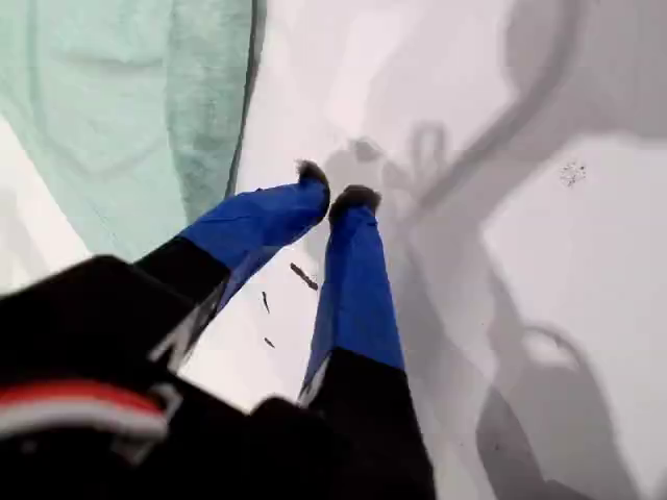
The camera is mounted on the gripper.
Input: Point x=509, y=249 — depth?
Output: I'd say 14.0 centimeters.
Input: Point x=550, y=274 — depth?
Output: I'd say 13.6 centimeters.
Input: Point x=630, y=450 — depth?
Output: I'd say 13.9 centimeters.
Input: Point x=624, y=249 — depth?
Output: I'd say 12.2 centimeters.
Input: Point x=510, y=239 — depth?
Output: I'd say 13.9 centimeters.
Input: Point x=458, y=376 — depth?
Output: I'd say 16.7 centimeters.
